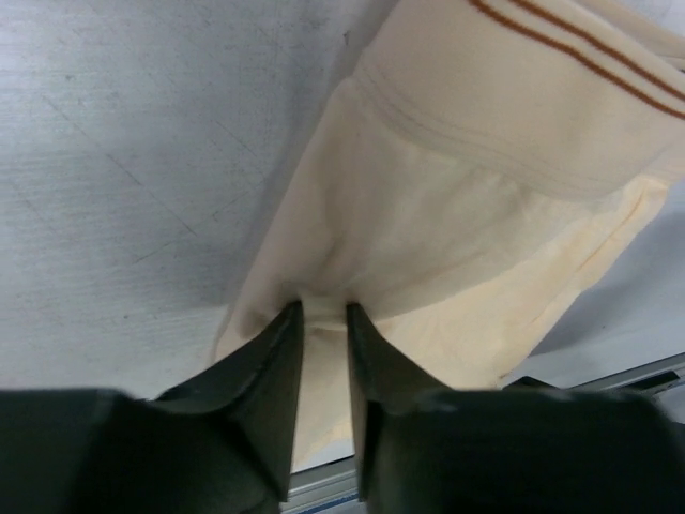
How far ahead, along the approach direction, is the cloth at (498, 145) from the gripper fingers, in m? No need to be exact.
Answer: About 0.03 metres.
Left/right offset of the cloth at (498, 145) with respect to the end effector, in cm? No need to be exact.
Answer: 5 centimetres right.
